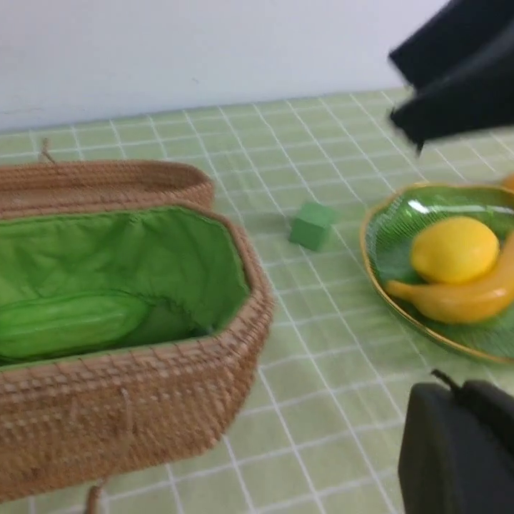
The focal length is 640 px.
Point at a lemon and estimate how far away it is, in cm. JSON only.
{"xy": [455, 247], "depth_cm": 57.8}
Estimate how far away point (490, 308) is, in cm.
57.0
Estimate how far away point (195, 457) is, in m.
0.49
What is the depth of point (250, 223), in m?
0.69
